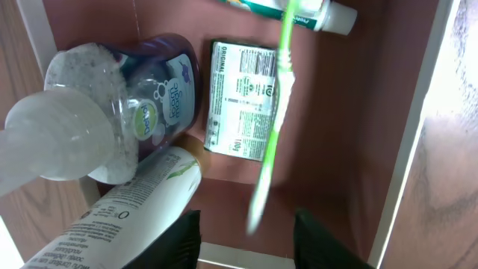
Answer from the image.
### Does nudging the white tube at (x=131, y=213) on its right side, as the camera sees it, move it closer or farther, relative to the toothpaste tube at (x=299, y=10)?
farther

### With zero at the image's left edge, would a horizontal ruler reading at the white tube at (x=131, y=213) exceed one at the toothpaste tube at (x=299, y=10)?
no

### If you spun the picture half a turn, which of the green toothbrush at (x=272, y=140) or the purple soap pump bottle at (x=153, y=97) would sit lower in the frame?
the purple soap pump bottle

